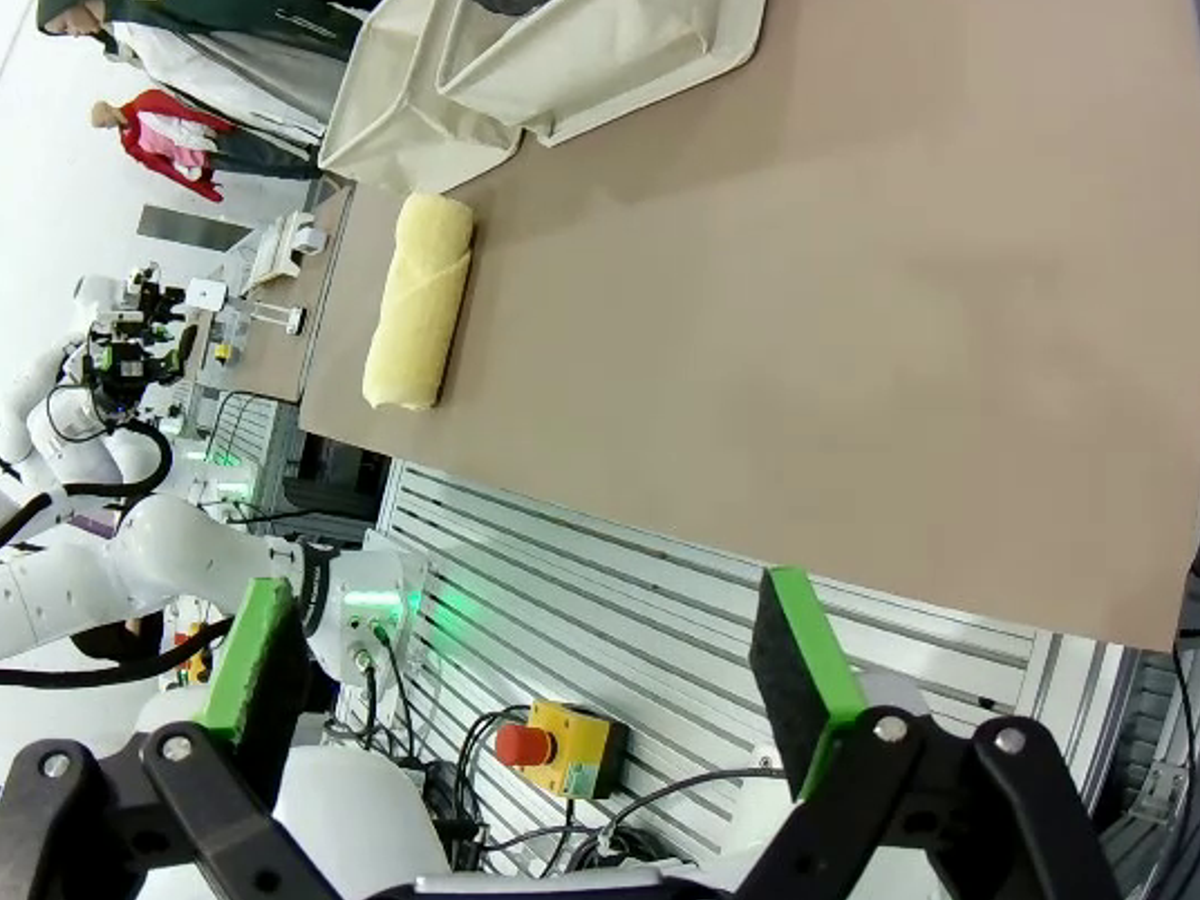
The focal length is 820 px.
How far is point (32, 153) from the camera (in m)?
3.943
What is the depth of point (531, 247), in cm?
71.8
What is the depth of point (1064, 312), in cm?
30.0
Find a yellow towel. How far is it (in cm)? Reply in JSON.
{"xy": [406, 363], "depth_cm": 77.5}
